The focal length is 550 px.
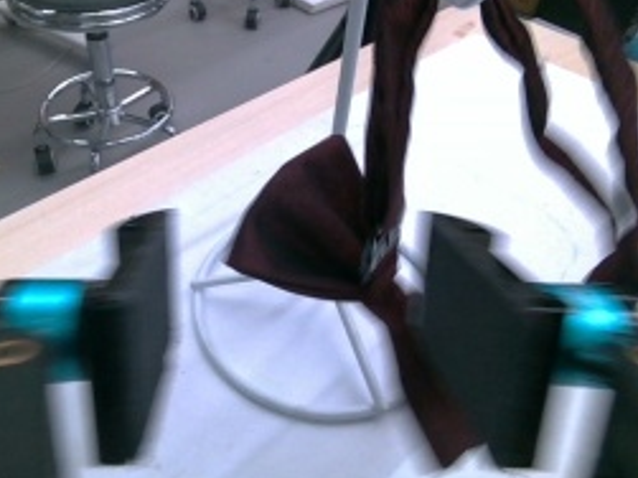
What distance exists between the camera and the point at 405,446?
257mm

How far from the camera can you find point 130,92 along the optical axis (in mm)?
1523

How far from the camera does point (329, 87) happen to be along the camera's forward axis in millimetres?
499

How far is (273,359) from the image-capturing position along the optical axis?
0.277 m

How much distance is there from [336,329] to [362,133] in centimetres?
18.3

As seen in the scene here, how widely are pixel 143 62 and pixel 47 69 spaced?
30.8 cm

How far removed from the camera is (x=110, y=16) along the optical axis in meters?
0.965

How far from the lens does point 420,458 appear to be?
254 mm

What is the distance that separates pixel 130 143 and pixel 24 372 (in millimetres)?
1436

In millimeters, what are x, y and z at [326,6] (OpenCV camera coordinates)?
(25, -907, 2153)

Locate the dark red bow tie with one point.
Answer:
(316, 235)

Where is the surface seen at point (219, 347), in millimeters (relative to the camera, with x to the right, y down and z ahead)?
(-51, 55, 277)

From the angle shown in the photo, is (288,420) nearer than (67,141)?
Yes

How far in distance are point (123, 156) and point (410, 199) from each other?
3.786ft

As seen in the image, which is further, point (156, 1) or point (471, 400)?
point (156, 1)

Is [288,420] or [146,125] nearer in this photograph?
[288,420]

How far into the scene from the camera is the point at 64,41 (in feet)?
5.840

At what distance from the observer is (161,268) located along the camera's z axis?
0.308 feet
